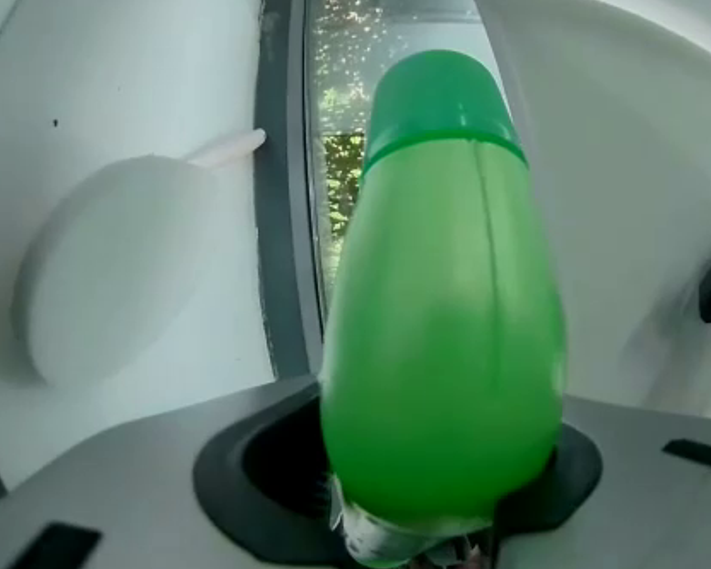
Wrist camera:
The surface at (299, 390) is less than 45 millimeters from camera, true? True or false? false
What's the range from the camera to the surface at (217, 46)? Somewhere near 212 millimeters.
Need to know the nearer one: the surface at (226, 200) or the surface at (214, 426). It looks like the surface at (214, 426) is nearer.
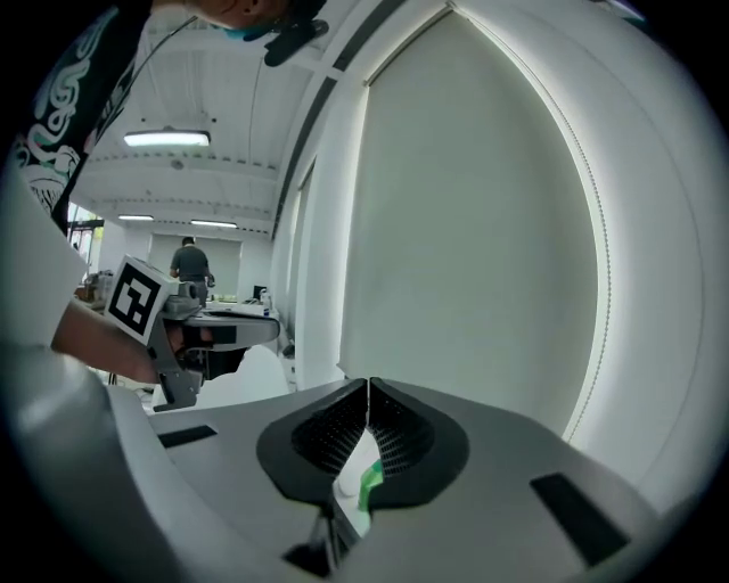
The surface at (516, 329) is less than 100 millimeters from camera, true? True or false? false
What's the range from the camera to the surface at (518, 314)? Somewhere near 230 millimeters.
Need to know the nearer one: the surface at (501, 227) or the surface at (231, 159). It looks like the surface at (501, 227) is nearer.
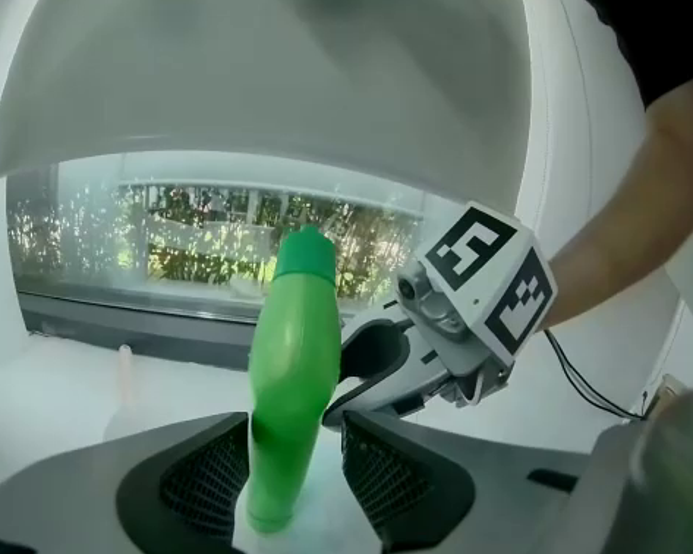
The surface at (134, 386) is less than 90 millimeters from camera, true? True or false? false
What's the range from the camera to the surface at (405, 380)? Somewhere near 137 millimeters.
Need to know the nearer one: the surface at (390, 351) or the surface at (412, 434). It looks like the surface at (412, 434) is nearer.
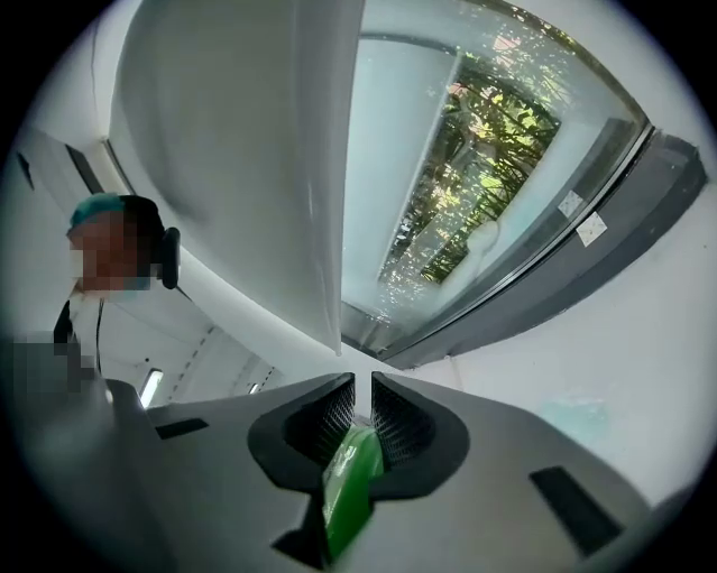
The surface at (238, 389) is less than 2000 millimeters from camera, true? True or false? false
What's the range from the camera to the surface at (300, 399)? Somewhere near 63 millimeters.
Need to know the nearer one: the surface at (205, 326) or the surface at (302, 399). It looks like the surface at (302, 399) is nearer.
